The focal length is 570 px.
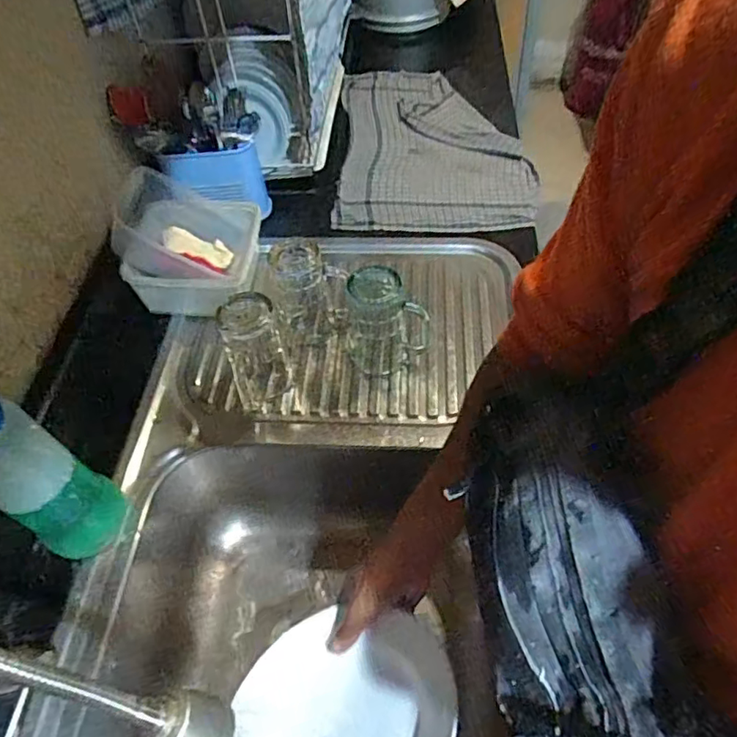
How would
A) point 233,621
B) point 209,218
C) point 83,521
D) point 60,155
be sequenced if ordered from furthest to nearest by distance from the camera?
point 209,218 → point 233,621 → point 60,155 → point 83,521

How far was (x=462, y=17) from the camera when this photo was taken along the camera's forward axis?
130.0 centimetres

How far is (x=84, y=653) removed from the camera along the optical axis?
1.800 feet

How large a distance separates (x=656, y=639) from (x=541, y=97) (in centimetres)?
278.9

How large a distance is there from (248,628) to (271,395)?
0.979 ft

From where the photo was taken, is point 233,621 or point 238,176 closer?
point 233,621

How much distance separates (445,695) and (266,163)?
0.775m

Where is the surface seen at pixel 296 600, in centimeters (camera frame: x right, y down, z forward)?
(-9.4, 30.2, 74.4)

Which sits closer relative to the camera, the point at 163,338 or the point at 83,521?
the point at 83,521

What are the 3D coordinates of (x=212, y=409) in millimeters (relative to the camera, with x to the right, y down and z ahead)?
(-196, 51, 715)

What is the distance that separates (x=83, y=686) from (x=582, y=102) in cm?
263.2

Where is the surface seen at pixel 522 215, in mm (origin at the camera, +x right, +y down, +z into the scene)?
(240, -238, 887)

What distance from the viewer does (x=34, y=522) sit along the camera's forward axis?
554 millimetres

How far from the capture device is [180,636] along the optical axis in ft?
2.341

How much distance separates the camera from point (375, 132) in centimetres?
102.7

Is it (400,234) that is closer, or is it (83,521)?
(83,521)

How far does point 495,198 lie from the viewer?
2.996ft

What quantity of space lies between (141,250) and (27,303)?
0.150m

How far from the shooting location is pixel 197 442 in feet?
2.241

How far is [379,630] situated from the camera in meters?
0.568

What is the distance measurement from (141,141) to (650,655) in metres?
0.808

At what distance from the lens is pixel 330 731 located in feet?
1.699

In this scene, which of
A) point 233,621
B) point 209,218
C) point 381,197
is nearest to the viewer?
point 233,621
